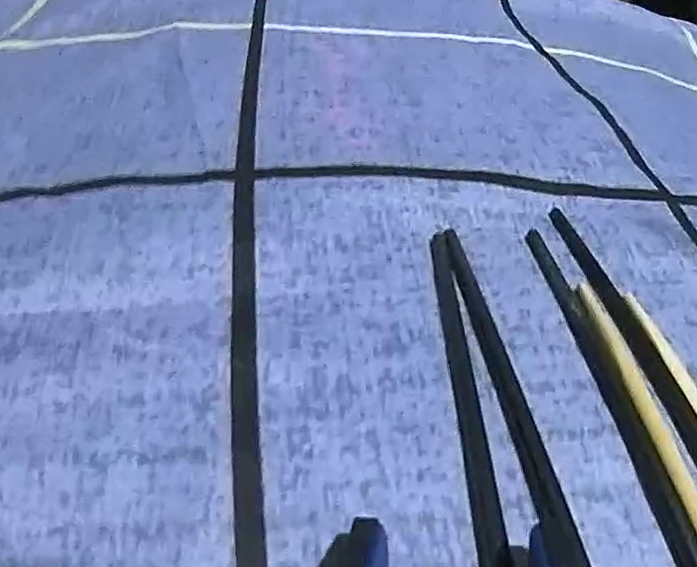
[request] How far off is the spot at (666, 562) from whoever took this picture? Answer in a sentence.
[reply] The distance from the camera to the spot at (666, 562) is 5 inches.
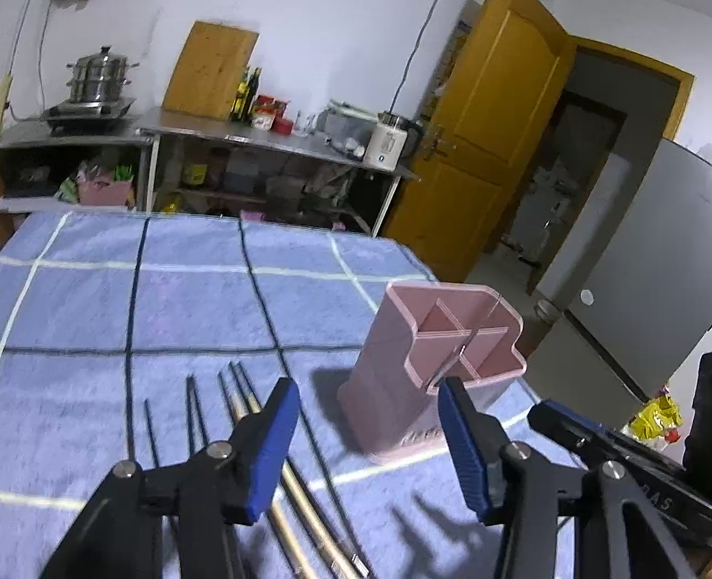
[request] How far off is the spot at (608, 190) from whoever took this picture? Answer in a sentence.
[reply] The distance from the camera to the spot at (608, 190) is 86 inches.
